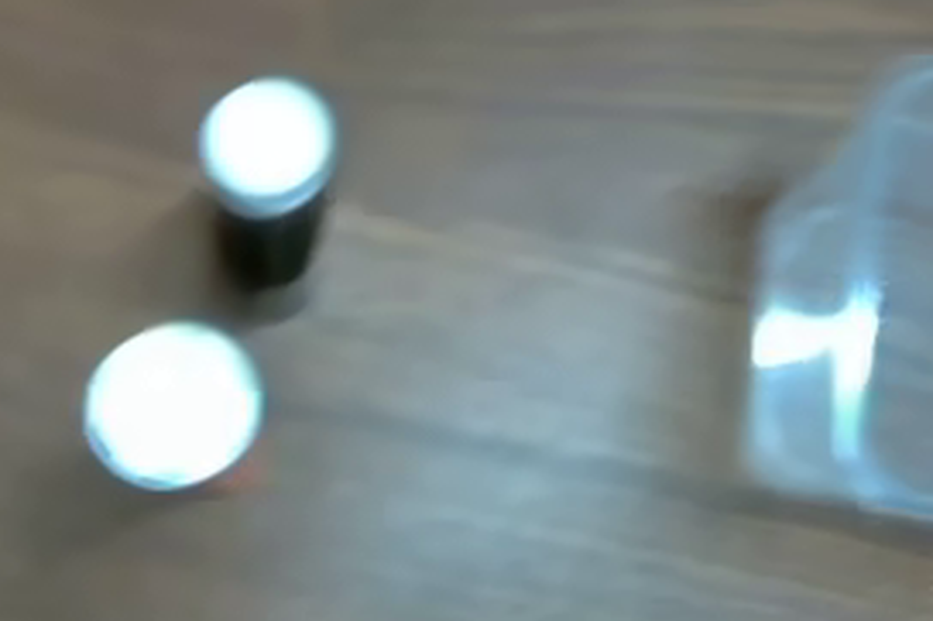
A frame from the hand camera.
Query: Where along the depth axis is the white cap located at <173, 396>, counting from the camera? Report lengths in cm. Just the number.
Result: 23
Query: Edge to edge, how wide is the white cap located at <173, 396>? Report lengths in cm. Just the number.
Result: 4
